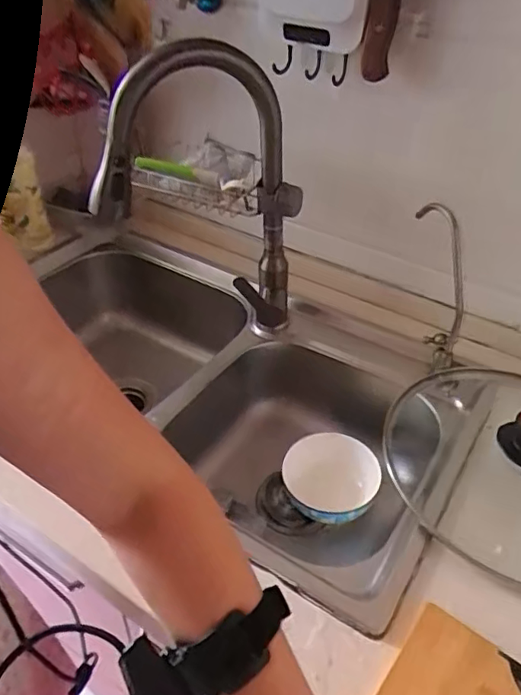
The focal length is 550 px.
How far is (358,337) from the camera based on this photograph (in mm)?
859

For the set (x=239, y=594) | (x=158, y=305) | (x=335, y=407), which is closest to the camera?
(x=239, y=594)

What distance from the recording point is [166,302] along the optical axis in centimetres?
105.8

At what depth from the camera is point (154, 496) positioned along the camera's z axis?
342mm

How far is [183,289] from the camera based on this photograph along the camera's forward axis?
1033mm

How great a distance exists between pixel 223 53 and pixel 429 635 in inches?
24.44

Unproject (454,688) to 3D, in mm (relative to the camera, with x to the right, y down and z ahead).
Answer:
(159, 279, 451)

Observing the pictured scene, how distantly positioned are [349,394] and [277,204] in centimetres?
30.8

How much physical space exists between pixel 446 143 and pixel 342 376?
1.189 feet

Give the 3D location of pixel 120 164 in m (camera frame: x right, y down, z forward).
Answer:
(-0.161, -0.210, 0.634)

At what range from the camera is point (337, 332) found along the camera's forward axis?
874mm

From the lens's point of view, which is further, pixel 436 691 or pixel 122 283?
pixel 122 283

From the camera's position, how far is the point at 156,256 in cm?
103.9

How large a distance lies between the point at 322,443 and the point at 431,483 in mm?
166

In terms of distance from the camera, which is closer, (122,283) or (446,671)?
(446,671)

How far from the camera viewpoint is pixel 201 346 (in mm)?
1045

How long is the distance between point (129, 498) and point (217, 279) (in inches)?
26.34

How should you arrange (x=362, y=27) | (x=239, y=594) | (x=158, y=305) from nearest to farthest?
1. (x=239, y=594)
2. (x=362, y=27)
3. (x=158, y=305)

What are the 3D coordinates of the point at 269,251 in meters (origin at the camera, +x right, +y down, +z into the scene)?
(0.013, -0.138, 0.798)

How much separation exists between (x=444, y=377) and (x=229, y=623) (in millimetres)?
522

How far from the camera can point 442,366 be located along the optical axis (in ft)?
2.53

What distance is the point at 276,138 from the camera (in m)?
0.68

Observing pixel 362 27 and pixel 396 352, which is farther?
pixel 396 352
